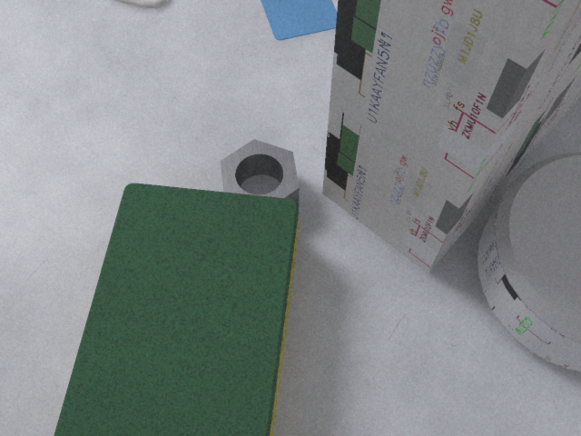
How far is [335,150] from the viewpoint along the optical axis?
0.248m

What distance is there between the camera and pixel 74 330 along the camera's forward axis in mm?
255

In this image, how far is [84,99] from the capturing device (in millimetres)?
311

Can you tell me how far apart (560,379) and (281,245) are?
0.397 ft

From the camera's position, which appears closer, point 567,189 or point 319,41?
point 567,189

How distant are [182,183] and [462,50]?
0.158 m

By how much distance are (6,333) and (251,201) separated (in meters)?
0.113

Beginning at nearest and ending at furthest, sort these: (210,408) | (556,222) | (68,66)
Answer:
(210,408)
(556,222)
(68,66)

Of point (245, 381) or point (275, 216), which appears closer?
point (245, 381)

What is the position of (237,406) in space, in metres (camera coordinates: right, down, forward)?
(-0.018, 0.063, 0.209)

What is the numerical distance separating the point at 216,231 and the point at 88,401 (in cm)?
7.5

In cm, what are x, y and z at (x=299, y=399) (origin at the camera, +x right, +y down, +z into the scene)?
(0.3, 7.0, 24.1)

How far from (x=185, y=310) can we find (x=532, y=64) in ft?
0.458

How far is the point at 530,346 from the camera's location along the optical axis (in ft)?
0.797

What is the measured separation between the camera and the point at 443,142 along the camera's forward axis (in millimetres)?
196

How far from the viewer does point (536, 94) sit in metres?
0.193

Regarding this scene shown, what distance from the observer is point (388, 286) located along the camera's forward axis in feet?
0.863

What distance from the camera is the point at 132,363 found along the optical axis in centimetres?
21.6

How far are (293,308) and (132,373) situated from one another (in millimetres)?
73

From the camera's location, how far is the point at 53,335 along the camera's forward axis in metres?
0.254

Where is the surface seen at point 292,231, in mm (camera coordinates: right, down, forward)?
(1, 5, 240)

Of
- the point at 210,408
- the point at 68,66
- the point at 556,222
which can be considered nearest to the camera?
the point at 210,408
